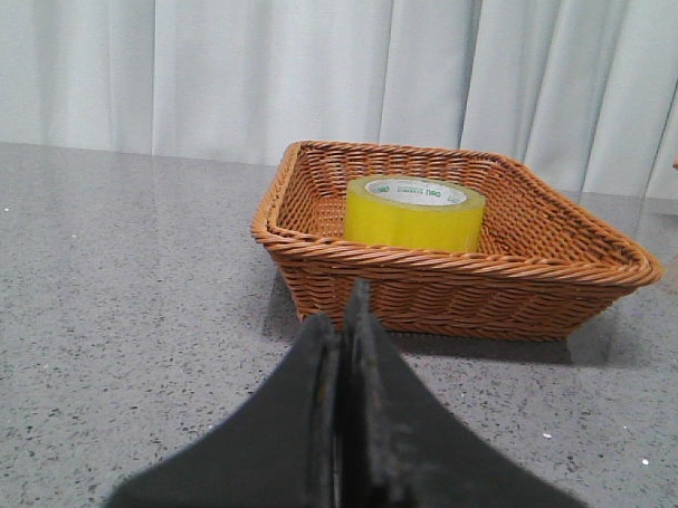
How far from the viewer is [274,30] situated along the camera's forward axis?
2.350ft

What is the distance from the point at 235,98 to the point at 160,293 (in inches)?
17.40

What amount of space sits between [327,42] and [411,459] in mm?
722

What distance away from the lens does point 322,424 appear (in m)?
0.082

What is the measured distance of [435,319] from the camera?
0.338 meters

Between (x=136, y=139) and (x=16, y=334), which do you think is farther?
(x=136, y=139)

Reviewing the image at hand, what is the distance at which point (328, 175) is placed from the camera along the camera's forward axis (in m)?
0.600

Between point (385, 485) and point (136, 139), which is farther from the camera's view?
point (136, 139)

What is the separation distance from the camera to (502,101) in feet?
2.443

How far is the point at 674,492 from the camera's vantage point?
24.0cm

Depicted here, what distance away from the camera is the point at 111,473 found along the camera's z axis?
0.226 metres

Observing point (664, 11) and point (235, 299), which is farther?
point (664, 11)

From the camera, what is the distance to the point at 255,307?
1.205ft

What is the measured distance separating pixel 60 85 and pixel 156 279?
0.491 metres

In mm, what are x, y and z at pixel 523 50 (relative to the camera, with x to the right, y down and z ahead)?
(246, -272, 722)

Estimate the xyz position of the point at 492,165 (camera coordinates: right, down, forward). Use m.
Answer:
(0.168, -0.097, 0.596)

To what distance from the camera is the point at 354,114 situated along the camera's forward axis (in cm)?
75.5

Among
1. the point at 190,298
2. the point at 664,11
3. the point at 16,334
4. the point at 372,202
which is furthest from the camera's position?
the point at 664,11

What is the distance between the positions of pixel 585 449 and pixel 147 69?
2.247 feet

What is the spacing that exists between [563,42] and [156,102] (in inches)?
21.73

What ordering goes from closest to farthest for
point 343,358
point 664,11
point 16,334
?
point 343,358 < point 16,334 < point 664,11

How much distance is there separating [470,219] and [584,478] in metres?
0.204

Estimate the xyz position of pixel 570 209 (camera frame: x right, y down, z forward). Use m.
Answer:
(0.180, -0.035, 0.425)
